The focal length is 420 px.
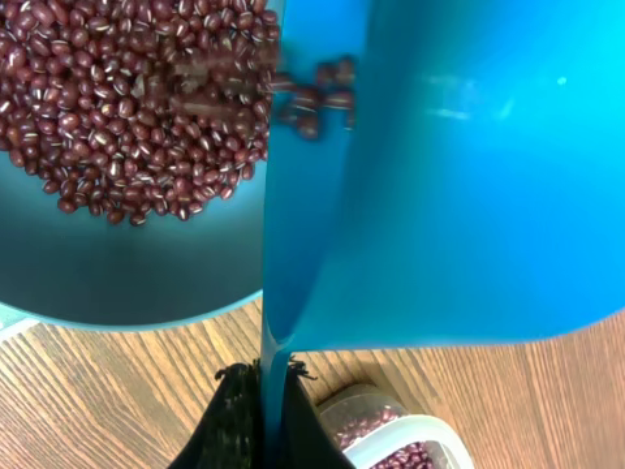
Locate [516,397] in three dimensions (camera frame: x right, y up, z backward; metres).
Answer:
(0.182, -0.147, -0.397)

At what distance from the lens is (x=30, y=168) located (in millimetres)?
162

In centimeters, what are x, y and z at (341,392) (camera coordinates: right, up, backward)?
(2.1, -11.6, -31.2)

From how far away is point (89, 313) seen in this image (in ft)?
0.439

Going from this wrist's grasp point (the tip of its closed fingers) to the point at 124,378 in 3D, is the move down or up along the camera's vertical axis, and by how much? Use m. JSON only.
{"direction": "down", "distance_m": 0.054}

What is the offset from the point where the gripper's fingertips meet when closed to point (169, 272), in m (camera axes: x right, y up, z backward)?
(-0.047, 0.019, -0.069)

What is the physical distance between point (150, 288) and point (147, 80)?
8.3cm

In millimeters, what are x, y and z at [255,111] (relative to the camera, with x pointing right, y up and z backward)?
(-25, 54, -182)

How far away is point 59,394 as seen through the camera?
237 mm

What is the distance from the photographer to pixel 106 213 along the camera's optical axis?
177 millimetres

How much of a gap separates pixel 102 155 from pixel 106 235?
0.110 feet

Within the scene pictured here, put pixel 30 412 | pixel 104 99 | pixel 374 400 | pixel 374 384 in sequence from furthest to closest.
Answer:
pixel 374 384 > pixel 374 400 > pixel 30 412 > pixel 104 99

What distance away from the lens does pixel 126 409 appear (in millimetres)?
257

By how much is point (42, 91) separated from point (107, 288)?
8.0 cm

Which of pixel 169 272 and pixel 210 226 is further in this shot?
pixel 210 226

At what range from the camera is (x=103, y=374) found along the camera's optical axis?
24.4 cm

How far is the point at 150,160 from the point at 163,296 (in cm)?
6.2

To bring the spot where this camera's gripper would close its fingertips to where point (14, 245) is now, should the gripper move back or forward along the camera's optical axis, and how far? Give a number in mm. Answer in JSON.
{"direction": "forward", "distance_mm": 48}

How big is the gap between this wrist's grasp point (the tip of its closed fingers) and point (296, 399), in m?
0.022

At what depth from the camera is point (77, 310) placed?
0.436ft

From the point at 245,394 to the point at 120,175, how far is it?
0.437 feet

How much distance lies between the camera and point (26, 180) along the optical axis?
163mm

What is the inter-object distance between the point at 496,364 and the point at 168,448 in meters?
0.273

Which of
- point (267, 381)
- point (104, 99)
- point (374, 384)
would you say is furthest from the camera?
point (374, 384)

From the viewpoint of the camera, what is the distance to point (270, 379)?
8.0cm

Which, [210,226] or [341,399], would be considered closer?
[210,226]

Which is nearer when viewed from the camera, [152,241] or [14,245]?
[14,245]
